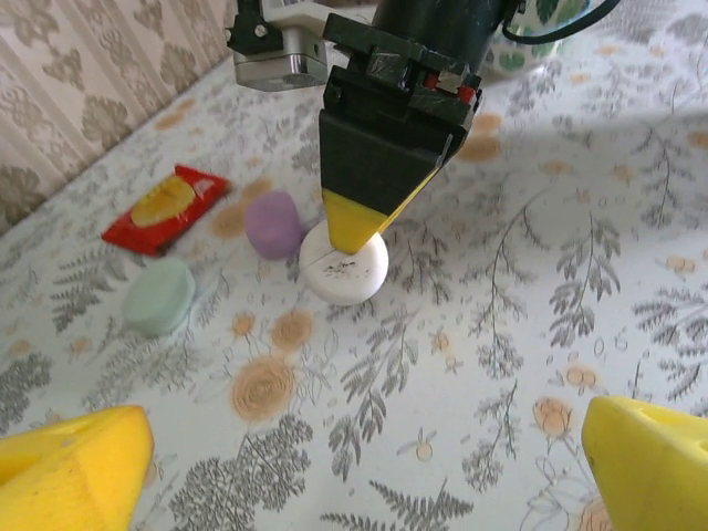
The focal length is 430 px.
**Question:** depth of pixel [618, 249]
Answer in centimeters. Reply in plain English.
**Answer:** Estimated at 26.9 cm.

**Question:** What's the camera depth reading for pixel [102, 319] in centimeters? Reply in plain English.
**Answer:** 33.6 cm, roughly.

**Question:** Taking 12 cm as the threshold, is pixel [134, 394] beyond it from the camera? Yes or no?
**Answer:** yes

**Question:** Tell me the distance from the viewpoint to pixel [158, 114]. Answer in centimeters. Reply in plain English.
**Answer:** I'd say 58.4 cm.

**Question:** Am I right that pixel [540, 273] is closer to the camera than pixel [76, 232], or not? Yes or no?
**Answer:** yes

